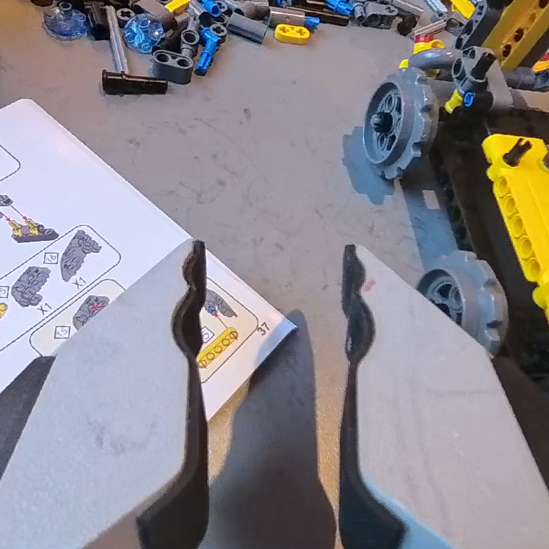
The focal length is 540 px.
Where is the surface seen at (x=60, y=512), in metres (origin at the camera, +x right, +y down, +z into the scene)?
(-0.027, 0.030, 0.067)

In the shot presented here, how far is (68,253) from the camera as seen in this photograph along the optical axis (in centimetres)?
16.7

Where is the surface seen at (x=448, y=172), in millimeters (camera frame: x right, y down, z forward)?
(63, -36, 194)

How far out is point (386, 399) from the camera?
0.084m

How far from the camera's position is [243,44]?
0.784 feet

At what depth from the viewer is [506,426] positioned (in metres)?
0.079

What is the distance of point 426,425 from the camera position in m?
0.079

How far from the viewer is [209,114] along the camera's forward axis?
0.699ft

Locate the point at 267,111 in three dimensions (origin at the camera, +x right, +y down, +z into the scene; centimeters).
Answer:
(-0.3, -6.6, 22.1)

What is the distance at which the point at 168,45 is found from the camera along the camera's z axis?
0.220 metres

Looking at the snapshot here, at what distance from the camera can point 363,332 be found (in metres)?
0.100

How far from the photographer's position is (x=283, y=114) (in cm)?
22.3
